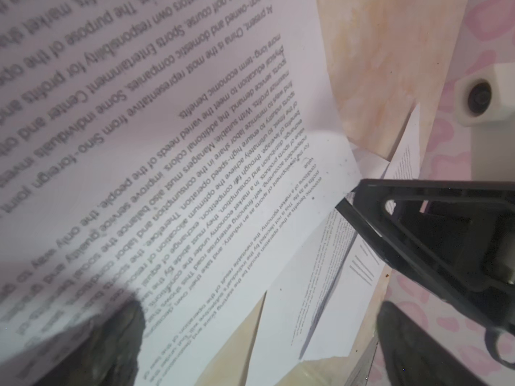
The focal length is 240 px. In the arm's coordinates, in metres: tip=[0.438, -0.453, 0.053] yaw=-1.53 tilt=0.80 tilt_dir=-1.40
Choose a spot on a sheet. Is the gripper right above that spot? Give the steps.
Sheet: pixel (137, 160)
Spot straight below the gripper: (203, 270)
Error right in the picture ≈ -0.022 m
Error up in the picture ≈ 0.057 m
Picture right, in the arm's axes = (cos(yaw), sin(yaw)) = (cos(-1.53), sin(-1.53)) = (0.041, -0.999)
Picture up, in the arm's axes = (-sin(yaw), cos(yaw)) = (0.999, 0.041)
Move = error right × picture right + error up × picture up = -0.022 × (0.041, -0.999) + 0.057 × (0.999, 0.041) = (0.056, 0.024) m
Goal = tip + move = (0.438, -0.453) + (0.056, 0.024) = (0.494, -0.429) m
Length of the move = √(0.056² + 0.024²) = 0.061 m
Lined up (within 0.02 m)? 0.061 ≥ 0.02, so no
